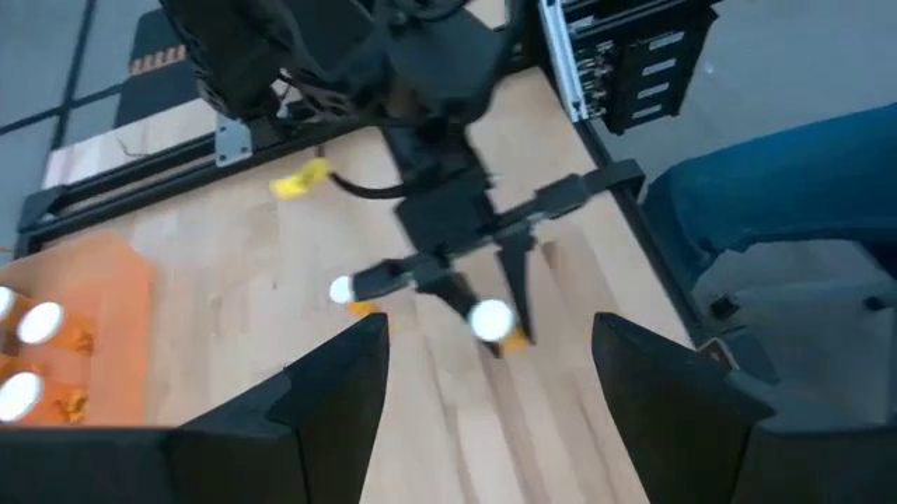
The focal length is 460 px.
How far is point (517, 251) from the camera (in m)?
0.31
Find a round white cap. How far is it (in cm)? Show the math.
Position in the image: (491, 319)
Endpoints: (472, 330), (511, 310)
Size in pixels = sqrt((511 - 472)**2 + (330 - 310)**2) = 44 px
Physical size ~ 2.7 cm
Depth = focal length * physical size / size in pixels = 460 * 2.7 / 44 = 28.2 cm
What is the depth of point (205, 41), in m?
0.44
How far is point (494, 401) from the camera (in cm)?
40.9
